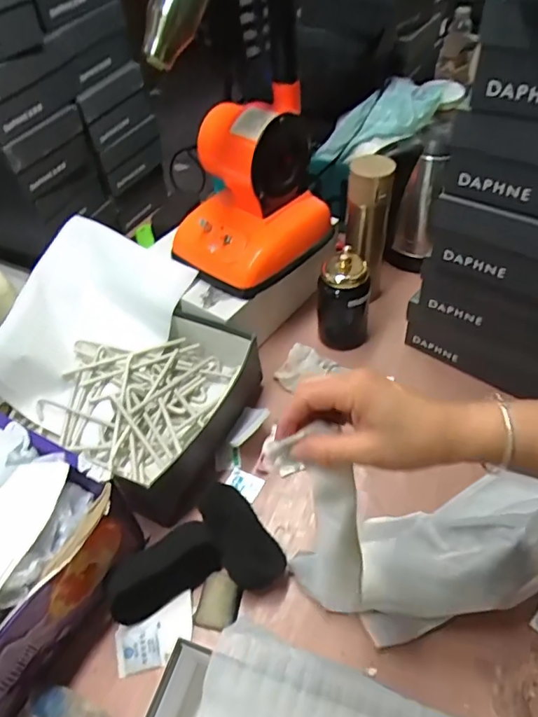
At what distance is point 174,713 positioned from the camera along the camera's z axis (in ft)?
1.62

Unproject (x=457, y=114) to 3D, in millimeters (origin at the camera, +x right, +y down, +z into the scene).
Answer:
(187, -241, 511)

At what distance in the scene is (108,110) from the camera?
93.6 cm

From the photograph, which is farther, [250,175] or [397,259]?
[397,259]

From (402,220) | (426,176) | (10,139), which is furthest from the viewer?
(402,220)

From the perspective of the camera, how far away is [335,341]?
2.669 ft

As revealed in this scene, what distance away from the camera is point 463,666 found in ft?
1.70

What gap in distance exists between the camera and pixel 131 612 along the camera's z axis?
1.789 feet

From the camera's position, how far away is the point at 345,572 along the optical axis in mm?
397

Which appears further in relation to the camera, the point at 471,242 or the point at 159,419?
the point at 159,419

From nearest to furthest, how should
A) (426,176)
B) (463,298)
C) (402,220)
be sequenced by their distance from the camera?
1. (463,298)
2. (426,176)
3. (402,220)

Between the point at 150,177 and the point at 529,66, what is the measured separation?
2.763 ft

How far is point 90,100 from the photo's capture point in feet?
2.98

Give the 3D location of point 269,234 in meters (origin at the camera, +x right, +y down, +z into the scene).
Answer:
(0.001, -0.177, 0.740)

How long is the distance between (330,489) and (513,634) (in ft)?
1.04

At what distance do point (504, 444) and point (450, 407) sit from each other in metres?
0.05

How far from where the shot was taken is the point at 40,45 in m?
0.76

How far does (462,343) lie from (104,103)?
741 millimetres

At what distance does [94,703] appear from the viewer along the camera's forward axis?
0.52m

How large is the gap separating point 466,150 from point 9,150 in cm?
62.8

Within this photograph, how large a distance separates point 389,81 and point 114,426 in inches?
28.89

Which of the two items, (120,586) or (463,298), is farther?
(463,298)

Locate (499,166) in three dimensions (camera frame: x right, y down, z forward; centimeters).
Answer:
(22.9, -19.0, 51.3)
